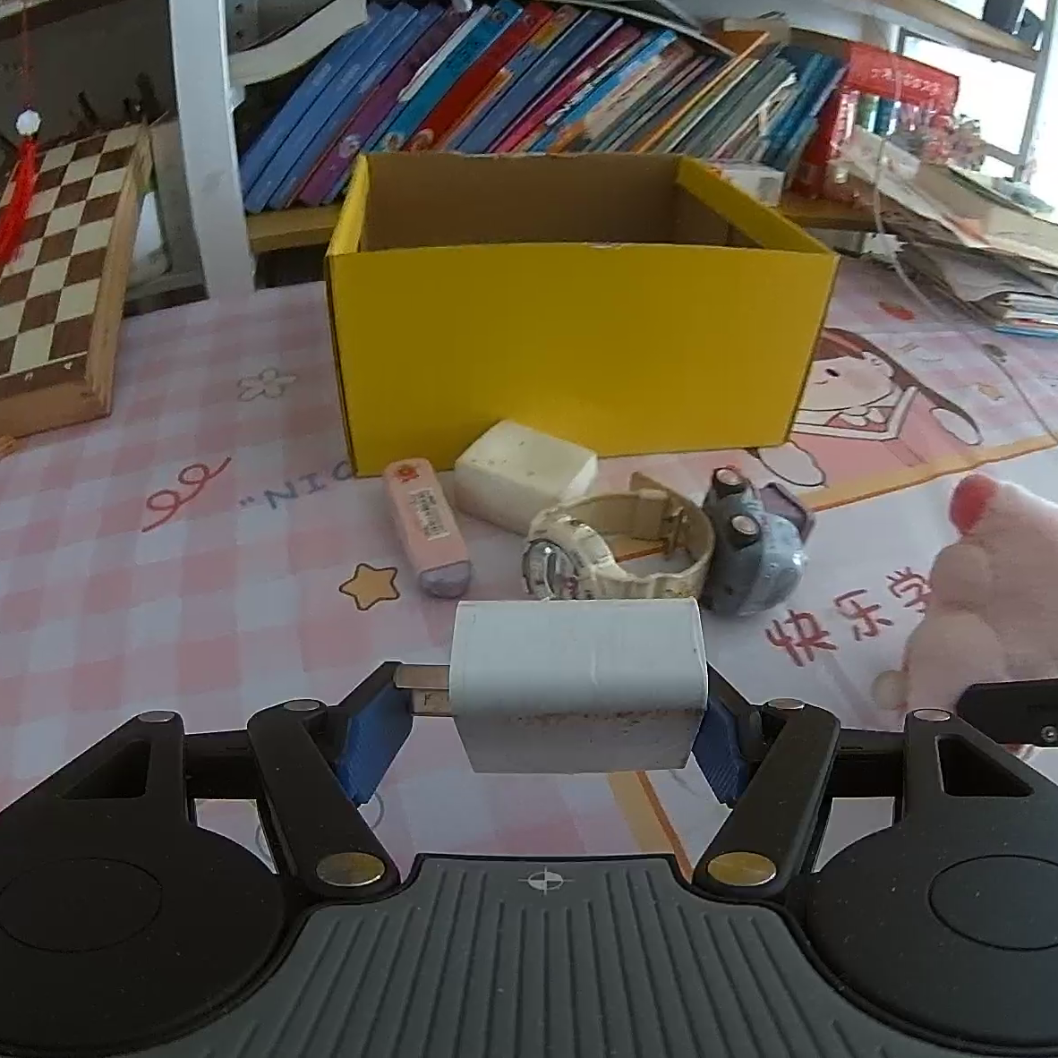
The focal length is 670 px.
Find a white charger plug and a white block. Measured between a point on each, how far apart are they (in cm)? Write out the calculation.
White charger plug: at (578, 687), depth ≈ 11.6 cm
White block: at (524, 473), depth ≈ 28.7 cm
Offset across the image ≈ 5.1 cm
Depth offset = 28.7 − 11.6 = 17.1 cm
Distance = √(offset across the image² + depth offset²) = √(5.1² + 17.1²) = 17.8 cm
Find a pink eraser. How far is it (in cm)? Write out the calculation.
Position in the image: (424, 527)
Edge pixels: (400, 541), (454, 519)
Size in the image = √((454 − 400)² + (541 − 519)²) = 58 px
Physical size ≈ 2.5 cm
Distance from the camera = focal length × physical size ÷ size in the image = 670 × 2.5 ÷ 58 = 28.9 cm
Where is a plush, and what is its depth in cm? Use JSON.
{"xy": [1011, 601], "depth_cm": 17.1}
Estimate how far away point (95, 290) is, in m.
0.336
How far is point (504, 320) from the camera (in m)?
0.278
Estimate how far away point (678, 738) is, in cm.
12.2
